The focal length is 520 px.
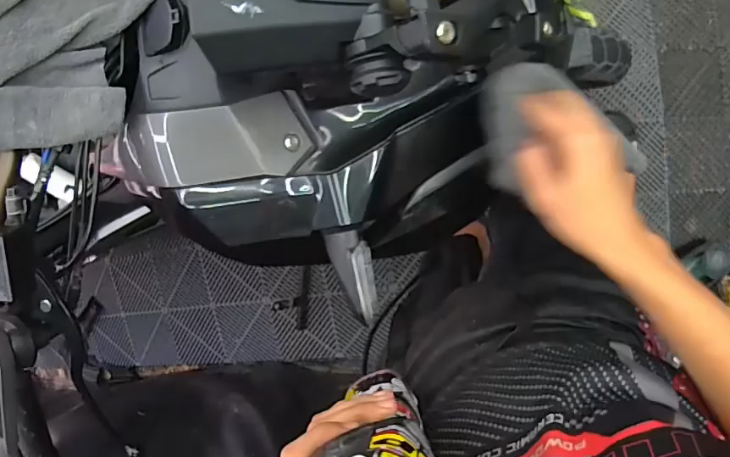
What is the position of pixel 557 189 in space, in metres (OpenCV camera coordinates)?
(0.139, -0.030, 0.362)

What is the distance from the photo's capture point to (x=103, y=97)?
36.6 centimetres

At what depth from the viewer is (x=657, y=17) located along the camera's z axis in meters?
1.165

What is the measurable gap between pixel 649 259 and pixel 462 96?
0.727 feet

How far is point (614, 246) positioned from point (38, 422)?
0.520 metres

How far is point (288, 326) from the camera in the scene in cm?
156.6

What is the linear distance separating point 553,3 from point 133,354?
69.11 inches

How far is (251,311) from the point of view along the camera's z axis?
1.560 metres

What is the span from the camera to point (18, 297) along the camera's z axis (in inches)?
13.65

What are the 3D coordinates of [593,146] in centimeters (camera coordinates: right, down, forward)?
(16.8, -6.4, 36.0)

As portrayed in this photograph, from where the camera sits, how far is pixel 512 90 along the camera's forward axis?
1.293 feet

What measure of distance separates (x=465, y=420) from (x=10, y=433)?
1.115 feet

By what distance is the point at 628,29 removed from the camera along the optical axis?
3.913 feet

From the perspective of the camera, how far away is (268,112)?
0.414m

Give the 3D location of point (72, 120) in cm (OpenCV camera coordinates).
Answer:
(-23.1, -9.0, 36.1)

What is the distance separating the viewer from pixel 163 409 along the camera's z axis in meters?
1.329
